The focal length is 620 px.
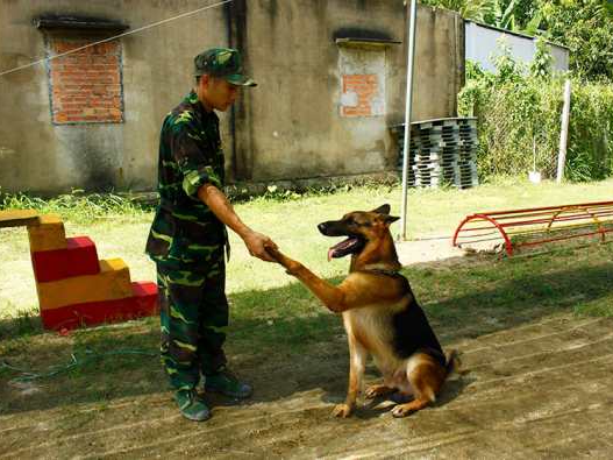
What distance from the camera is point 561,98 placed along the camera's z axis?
15.2 metres

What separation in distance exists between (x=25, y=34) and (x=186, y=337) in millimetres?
8548

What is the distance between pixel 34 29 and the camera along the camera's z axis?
10141mm

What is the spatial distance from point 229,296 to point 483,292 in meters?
2.56

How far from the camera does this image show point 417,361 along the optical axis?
349cm

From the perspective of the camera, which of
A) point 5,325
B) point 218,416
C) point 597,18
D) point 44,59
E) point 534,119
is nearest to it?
point 218,416

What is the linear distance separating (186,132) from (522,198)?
10.8 m

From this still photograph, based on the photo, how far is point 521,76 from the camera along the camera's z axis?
55.4ft

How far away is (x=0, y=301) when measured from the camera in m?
6.27

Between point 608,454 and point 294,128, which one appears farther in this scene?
point 294,128

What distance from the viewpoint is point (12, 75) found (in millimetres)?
10119

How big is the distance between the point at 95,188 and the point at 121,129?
1.13 m

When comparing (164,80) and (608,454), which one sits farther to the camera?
(164,80)

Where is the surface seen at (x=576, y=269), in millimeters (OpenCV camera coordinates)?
(3033, 445, 6841)

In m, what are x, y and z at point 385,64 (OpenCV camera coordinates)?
(1.79, -3.73, 13.87)

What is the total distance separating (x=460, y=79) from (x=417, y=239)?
7738mm

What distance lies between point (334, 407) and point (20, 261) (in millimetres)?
5759

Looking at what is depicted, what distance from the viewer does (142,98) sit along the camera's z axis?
11156mm

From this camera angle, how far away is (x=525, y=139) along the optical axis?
49.9 ft

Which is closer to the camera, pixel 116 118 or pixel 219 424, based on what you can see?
pixel 219 424

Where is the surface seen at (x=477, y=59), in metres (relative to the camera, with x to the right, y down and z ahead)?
(6.33, -6.28, 22.62)

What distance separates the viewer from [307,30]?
12723 mm

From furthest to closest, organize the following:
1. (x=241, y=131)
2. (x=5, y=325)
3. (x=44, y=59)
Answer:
(x=241, y=131) > (x=44, y=59) > (x=5, y=325)
